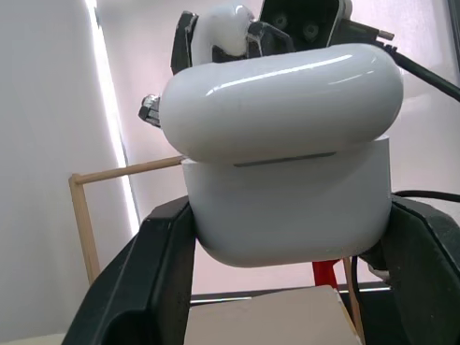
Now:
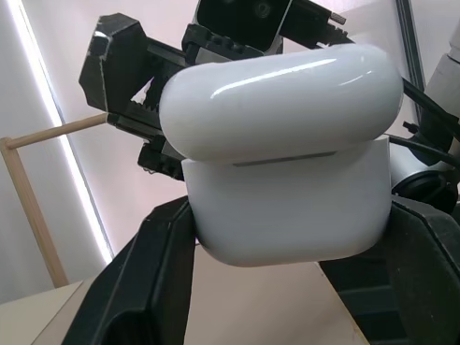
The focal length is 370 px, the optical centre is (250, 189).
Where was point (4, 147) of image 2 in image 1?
[72, 182]
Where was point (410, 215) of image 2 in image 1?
on the gripper
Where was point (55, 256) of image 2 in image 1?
hidden
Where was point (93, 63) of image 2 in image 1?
moved
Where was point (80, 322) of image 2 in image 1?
on the gripper
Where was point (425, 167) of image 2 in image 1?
out of view
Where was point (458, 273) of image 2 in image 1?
on the gripper
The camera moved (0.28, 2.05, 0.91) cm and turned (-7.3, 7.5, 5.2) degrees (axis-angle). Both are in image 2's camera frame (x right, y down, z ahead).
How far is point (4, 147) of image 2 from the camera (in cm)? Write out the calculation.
Same point in image 1: (72, 182)
Lens distortion: small
Corrected for the turn = (72, 182) rotated by (7.3, -7.5, -5.2) degrees = (4, 152)
Shift in y = 152 - 147 = 5 px, too small to triangulate
Estimated depth: about 91.6 cm
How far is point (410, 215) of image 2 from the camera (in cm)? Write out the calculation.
Same point in image 1: it moves with the camera, so can't triangulate
Estimated depth: about 8.1 cm
